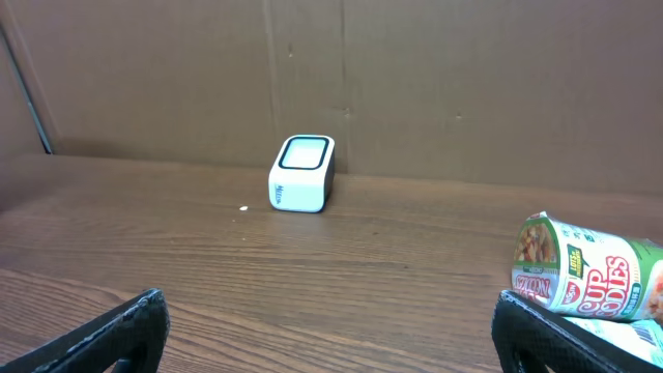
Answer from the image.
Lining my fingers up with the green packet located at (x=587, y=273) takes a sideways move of 8.4 inches right.
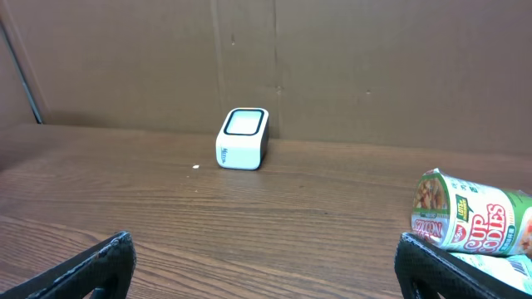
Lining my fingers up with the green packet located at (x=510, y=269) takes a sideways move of 9.3 inches right.
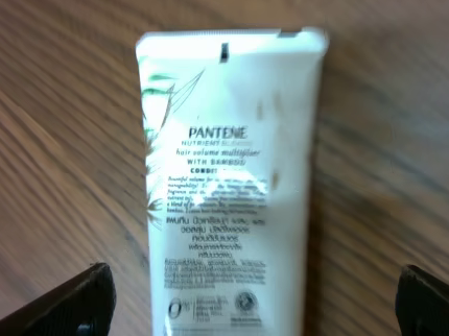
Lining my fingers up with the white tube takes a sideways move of 0.6 inches left.
